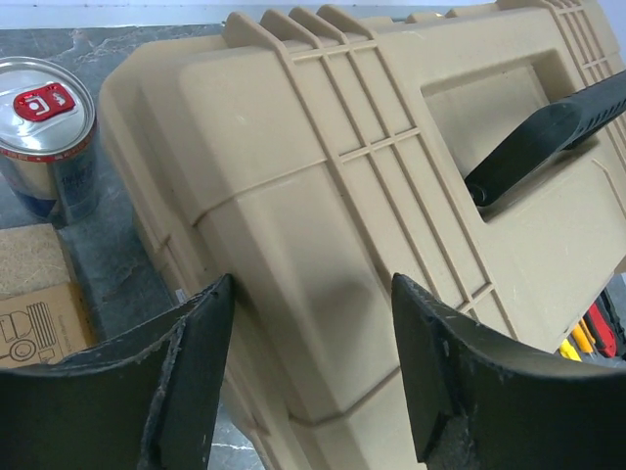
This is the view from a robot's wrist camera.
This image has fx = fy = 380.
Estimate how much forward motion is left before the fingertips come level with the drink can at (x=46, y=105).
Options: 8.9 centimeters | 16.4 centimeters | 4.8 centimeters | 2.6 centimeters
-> 8.9 centimeters
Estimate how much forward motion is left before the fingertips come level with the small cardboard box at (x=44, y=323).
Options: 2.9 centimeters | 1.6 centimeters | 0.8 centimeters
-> 2.9 centimeters
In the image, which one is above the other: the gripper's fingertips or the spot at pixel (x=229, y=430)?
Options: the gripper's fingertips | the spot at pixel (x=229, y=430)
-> the gripper's fingertips
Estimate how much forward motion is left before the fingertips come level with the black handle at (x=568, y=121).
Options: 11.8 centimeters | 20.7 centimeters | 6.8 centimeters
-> 6.8 centimeters
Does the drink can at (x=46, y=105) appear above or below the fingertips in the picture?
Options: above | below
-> above
